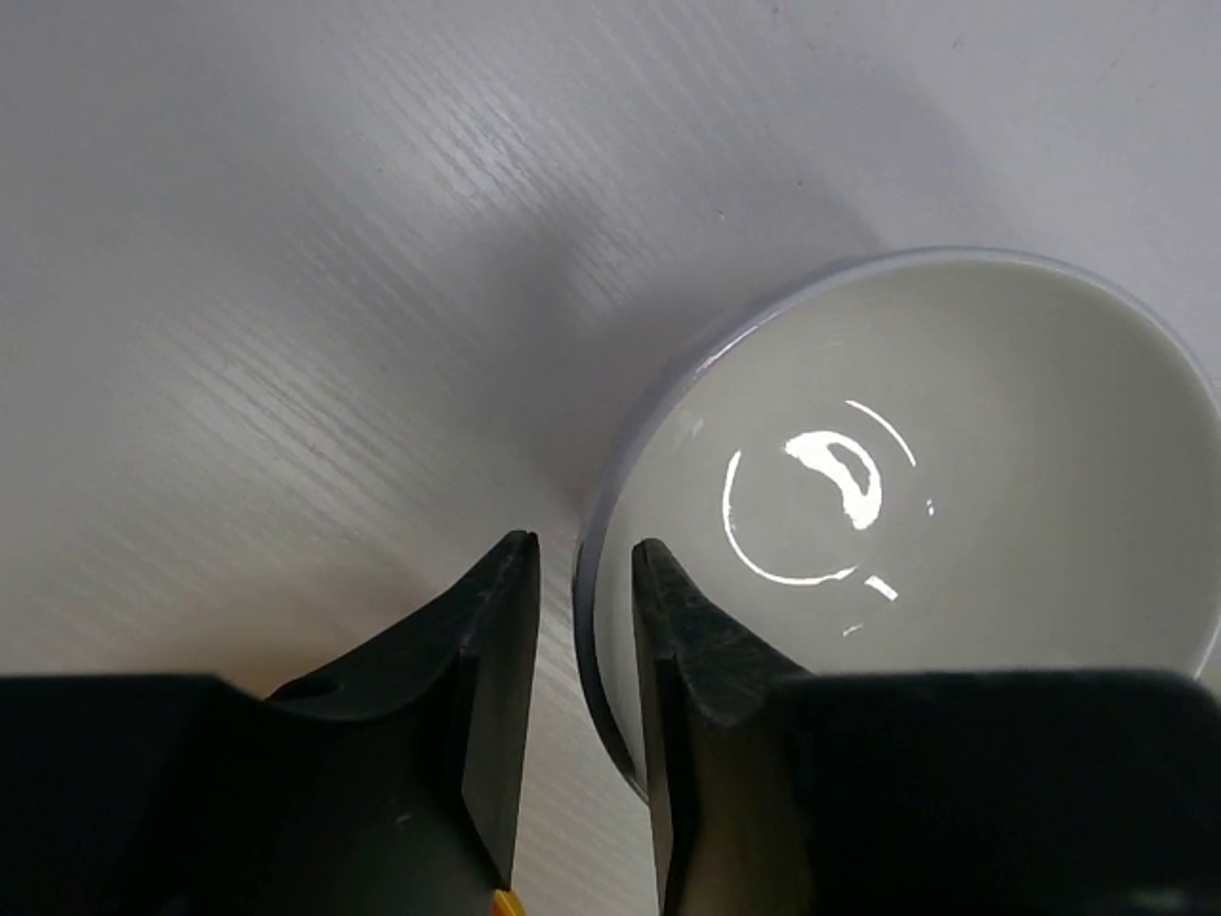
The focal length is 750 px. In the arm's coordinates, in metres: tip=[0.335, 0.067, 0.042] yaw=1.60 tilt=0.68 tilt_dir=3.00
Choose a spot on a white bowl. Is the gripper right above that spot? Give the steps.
White bowl: at (943, 462)
Spot straight below the gripper: (576, 518)
Error right in the picture ≈ 0.081 m
Error up in the picture ≈ 0.014 m
Picture right, in the arm's axes = (cos(yaw), sin(yaw)) = (cos(1.60), sin(1.60)) = (-0.029, 1.000)
Picture up, in the arm's axes = (-sin(yaw), cos(yaw)) = (-1.000, -0.029)
Move = error right × picture right + error up × picture up = 0.081 × (-0.029, 1.000) + 0.014 × (-1.000, -0.029) = (-0.016, 0.081) m
Target = tip + move = (0.335, 0.067) + (-0.016, 0.081) = (0.319, 0.148) m
Distance to move = √((-0.016)² + 0.081²) = 0.083 m
Lined up (within 0.02 m)? 0.083 ≥ 0.02, so no
